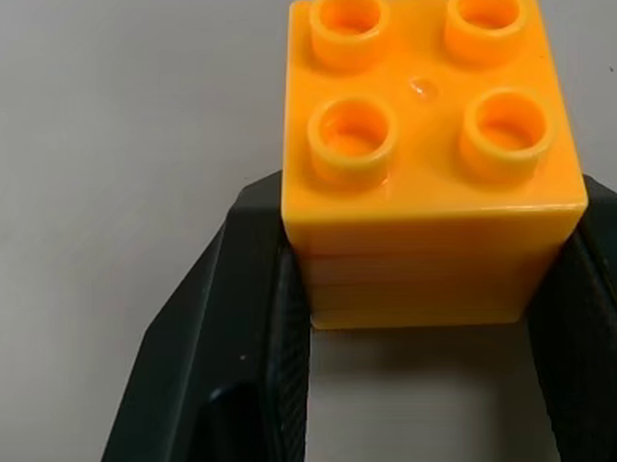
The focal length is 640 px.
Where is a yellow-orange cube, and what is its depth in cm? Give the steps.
Position in the image: (427, 152)
Edges: (283, 160), (574, 149)
Apparent size = √((574 - 283)² + (160 - 149)²) = 291 px
Physical size ≈ 3.3 cm
Depth = focal length · physical size / apparent size = 640 · 3.3 / 291 = 7.3 cm
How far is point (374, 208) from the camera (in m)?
0.068
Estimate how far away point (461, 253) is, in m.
0.075
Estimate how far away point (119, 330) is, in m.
0.089
